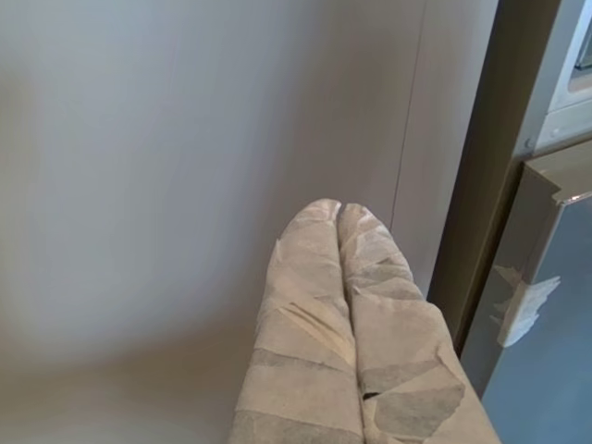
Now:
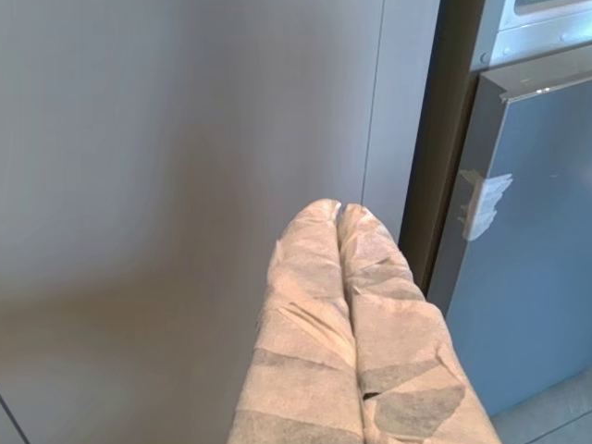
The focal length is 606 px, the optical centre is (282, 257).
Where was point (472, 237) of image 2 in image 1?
[508, 342]
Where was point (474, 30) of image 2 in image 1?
[519, 113]
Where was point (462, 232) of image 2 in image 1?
[497, 336]
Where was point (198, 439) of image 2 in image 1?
out of view
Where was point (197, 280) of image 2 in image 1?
[183, 405]
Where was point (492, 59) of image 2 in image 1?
[538, 143]
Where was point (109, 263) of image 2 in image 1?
[73, 403]
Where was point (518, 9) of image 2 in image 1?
[572, 85]
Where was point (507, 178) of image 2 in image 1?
[554, 281]
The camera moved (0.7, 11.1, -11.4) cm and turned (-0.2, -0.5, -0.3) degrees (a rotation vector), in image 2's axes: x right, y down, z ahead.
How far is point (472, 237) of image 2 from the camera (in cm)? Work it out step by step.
Match in image 1: (508, 342)
Lens distortion: small
With the camera's turn undone = (508, 342) rotated by (0.2, 0.5, 0.3) degrees = (513, 341)
Shift in y = 341 − 237 = 104 px
Pixels from centre = 341 − 257 = 84 px
Depth = (focal length × move down − pixels from centre × move ahead) ÷ shift = (606 × 11.1 − 84 × (-11.4)) ÷ 104 = (6726.6 − (-957.6)) ÷ 104 = 7684.2 ÷ 104 = 73.9 cm
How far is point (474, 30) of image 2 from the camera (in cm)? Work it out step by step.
Match in image 1: (519, 113)
Lens distortion: small
With the camera's turn undone = (519, 113) rotated by (0.2, 0.5, 0.3) degrees = (526, 112)
Shift in y = 112 − 30 = 82 px
Pixels from centre = 112 − 257 = -145 px
Depth = (focal length × move down − pixels from centre × move ahead) ÷ shift = (606 × 11.1 − (-145) × (-11.4)) ÷ 82 = (6726.6 − 1653) ÷ 82 = 5073.6 ÷ 82 = 61.9 cm
